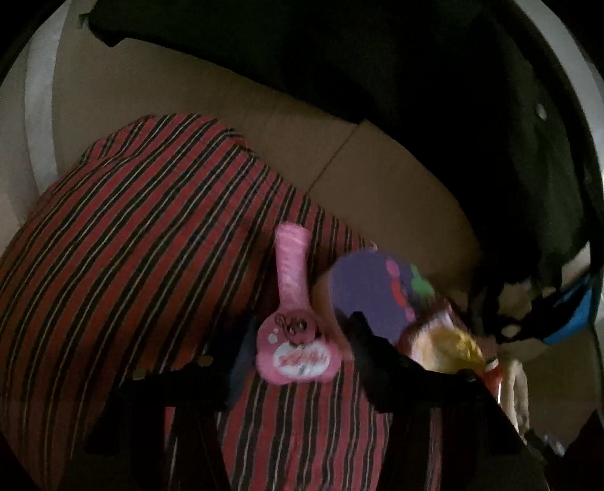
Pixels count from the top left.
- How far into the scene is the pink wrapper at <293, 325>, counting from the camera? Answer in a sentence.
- The range from the camera to the pink wrapper at <293, 325> is 11.1cm.
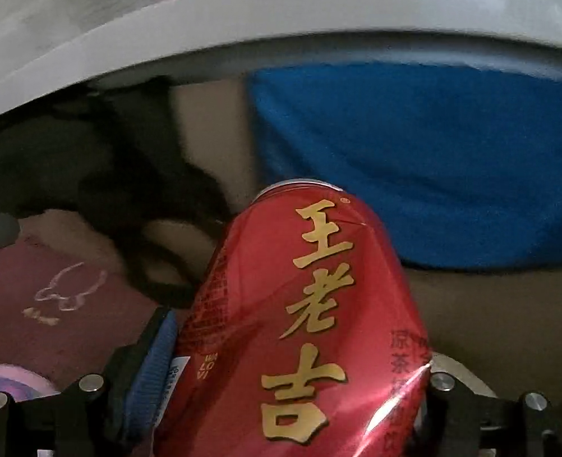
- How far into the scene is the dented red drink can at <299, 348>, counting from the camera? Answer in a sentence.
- The range from the camera to the dented red drink can at <299, 348> is 7.8cm.
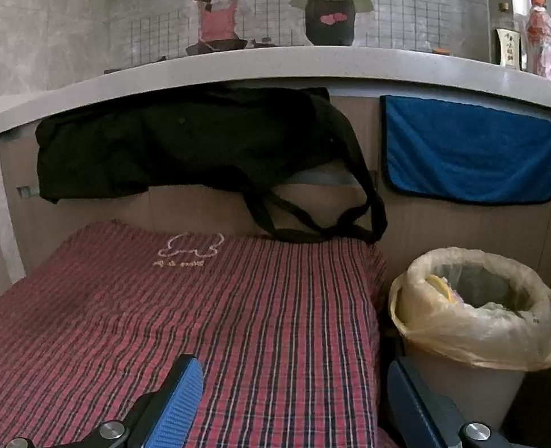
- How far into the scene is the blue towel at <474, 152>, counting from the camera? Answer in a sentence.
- The range from the camera to the blue towel at <474, 152> is 52.5cm.
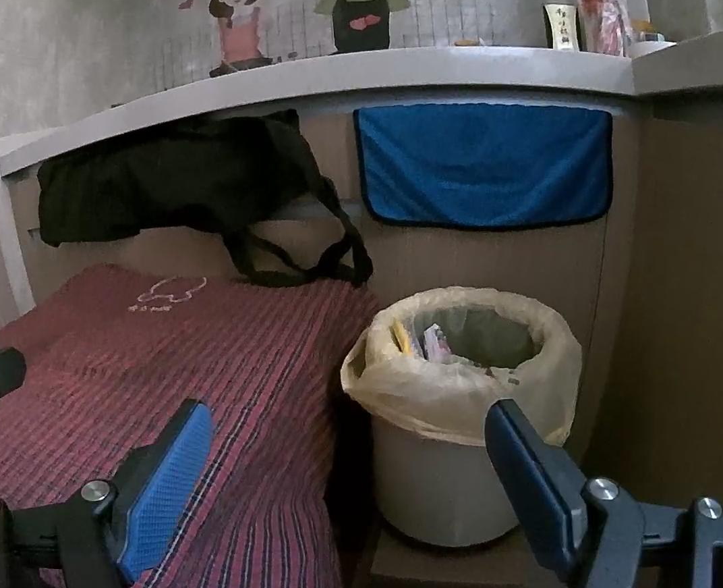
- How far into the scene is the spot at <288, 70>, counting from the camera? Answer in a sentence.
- The range from the camera to the spot at <288, 70> is 52.2cm.
